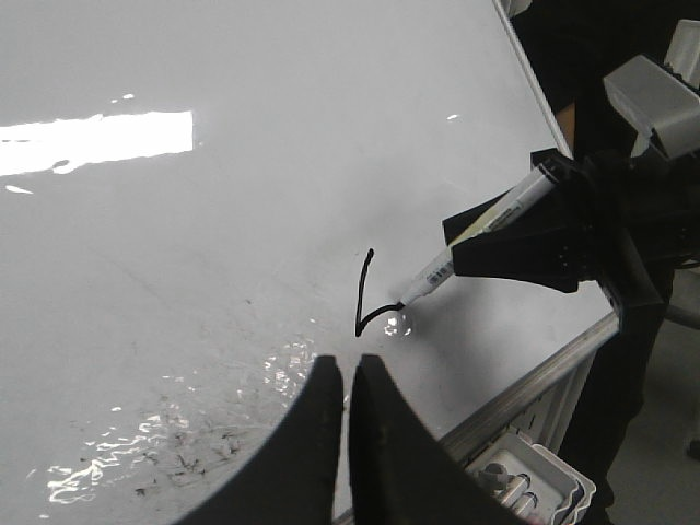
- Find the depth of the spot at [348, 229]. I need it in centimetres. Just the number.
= 33.5
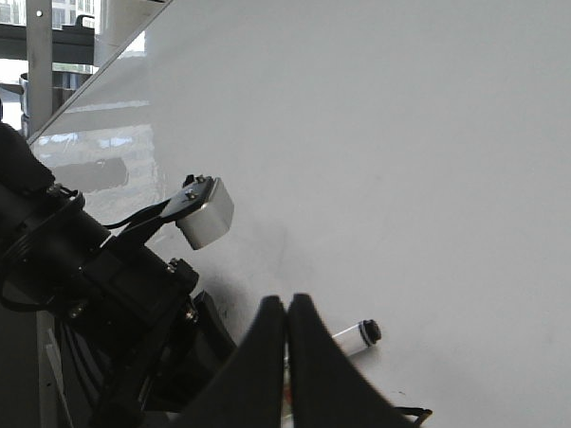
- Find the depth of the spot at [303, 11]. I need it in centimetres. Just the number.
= 51.6
